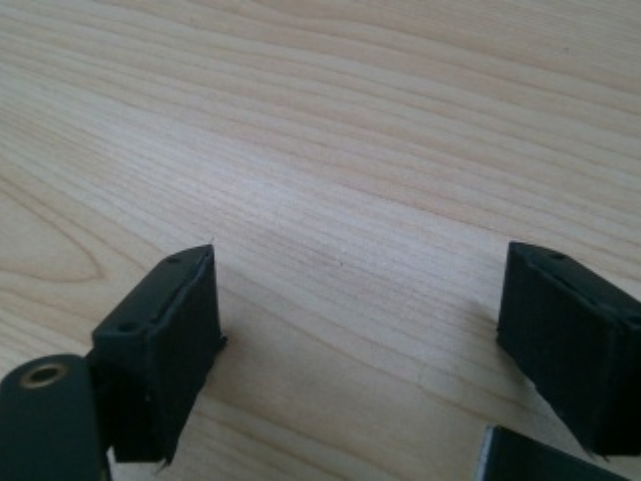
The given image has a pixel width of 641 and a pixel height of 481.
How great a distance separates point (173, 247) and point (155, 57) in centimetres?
8.0

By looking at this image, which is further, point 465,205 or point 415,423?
point 465,205

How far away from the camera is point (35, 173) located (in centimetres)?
13.7

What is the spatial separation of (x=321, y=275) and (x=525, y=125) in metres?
0.09

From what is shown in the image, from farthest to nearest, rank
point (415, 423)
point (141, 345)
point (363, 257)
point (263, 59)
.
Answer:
point (263, 59) > point (363, 257) > point (415, 423) > point (141, 345)

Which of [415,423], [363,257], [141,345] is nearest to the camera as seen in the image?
[141,345]

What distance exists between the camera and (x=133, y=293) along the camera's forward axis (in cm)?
7.3

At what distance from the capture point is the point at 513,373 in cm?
10.8

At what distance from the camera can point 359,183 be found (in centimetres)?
13.5

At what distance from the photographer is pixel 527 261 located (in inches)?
3.24

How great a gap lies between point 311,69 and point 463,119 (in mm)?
57

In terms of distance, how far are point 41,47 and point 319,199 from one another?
0.12m

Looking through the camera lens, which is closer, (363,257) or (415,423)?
(415,423)

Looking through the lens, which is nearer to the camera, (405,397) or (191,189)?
(405,397)

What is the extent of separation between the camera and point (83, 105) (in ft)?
0.49

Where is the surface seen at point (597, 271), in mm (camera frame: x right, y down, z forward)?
(76, 9, 118)

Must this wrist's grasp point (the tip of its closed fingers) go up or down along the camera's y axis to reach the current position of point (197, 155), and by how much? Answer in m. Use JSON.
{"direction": "up", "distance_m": 0.034}

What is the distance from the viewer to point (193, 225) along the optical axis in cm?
12.8

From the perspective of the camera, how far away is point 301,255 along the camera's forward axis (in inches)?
4.86

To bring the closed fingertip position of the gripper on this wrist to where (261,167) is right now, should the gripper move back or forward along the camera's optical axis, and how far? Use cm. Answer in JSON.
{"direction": "forward", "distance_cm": 2.5}

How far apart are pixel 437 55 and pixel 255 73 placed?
6.7 centimetres

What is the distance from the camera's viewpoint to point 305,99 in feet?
0.50

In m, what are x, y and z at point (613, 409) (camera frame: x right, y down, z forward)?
(0.045, 0.026, 0.065)

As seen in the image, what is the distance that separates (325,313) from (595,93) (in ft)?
0.42

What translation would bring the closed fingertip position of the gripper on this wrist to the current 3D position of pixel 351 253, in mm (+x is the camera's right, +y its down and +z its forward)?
(-1, -3, 12)

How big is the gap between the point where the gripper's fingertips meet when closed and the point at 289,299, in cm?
2.1

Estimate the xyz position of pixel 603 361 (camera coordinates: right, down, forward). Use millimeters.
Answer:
(42, 18, 64)
